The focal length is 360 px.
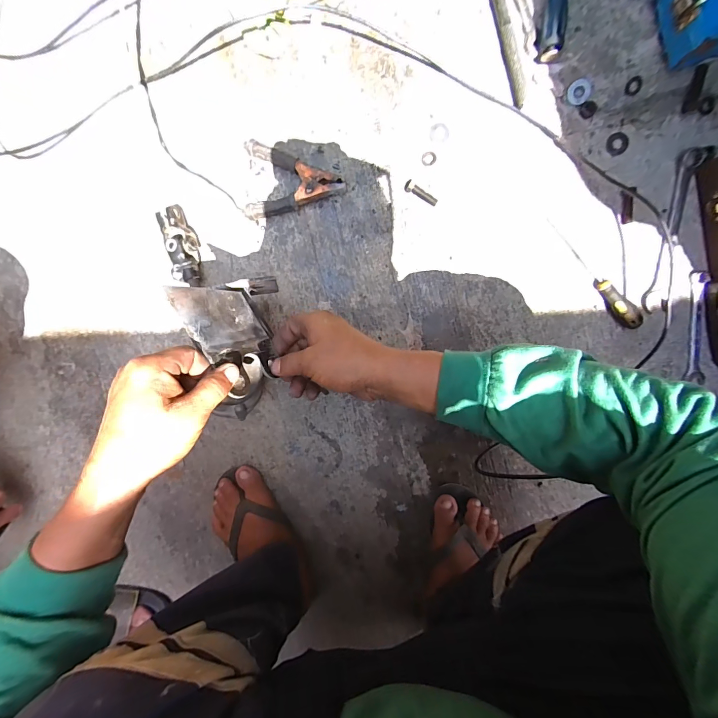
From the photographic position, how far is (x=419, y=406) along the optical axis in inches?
12.78

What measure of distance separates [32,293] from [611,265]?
2.863ft

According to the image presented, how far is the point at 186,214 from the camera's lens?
1.707 ft

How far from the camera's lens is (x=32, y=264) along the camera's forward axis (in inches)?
21.66

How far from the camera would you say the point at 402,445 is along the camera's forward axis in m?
0.558

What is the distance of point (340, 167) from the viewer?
0.502 metres

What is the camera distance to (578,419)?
0.840 ft

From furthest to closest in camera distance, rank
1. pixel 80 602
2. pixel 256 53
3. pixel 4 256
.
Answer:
pixel 4 256
pixel 256 53
pixel 80 602

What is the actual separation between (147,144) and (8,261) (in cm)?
29.0

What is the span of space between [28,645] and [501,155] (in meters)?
0.677

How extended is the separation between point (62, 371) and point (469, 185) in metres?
0.689

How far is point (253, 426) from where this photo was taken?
1.846 feet

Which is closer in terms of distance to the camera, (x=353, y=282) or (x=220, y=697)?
(x=220, y=697)

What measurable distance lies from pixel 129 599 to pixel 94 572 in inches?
17.70

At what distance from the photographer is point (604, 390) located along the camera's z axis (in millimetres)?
253

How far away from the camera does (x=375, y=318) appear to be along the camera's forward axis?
52.9 cm

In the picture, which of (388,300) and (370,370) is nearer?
(370,370)

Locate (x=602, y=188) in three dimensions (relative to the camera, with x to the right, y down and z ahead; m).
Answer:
(0.335, -0.234, 0.500)

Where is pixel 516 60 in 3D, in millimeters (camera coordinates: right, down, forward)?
(202, -382, 463)

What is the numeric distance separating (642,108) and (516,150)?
17.1cm

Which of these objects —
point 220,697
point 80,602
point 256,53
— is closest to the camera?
point 220,697

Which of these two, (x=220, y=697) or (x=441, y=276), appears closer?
(x=220, y=697)

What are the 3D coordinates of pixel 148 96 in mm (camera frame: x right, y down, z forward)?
(-297, -370, 501)
